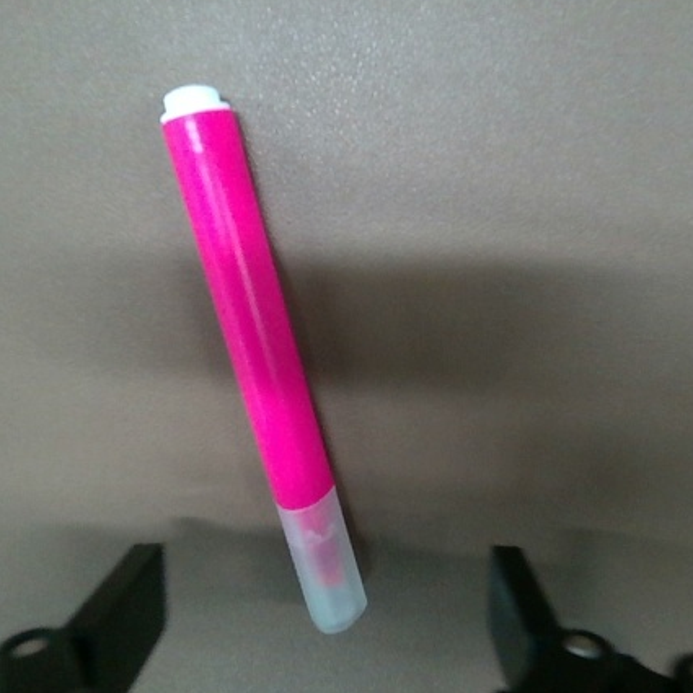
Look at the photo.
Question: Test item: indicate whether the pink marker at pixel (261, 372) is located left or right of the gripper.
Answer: left

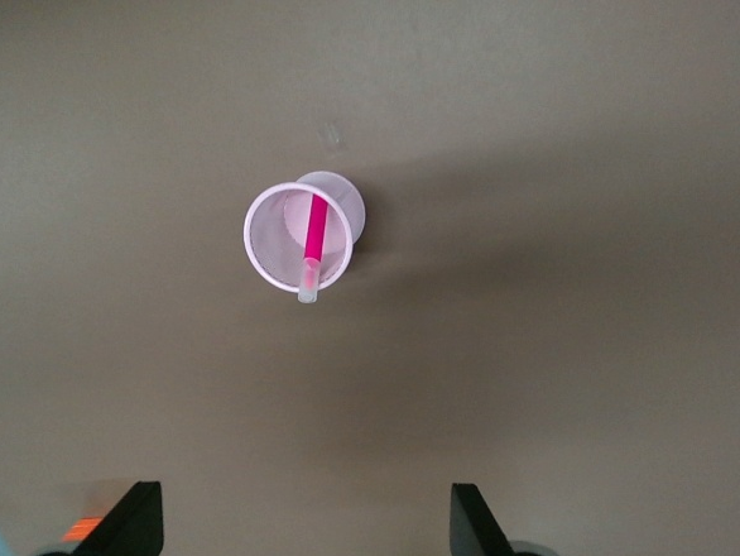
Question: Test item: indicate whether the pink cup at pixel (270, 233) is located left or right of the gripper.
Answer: left

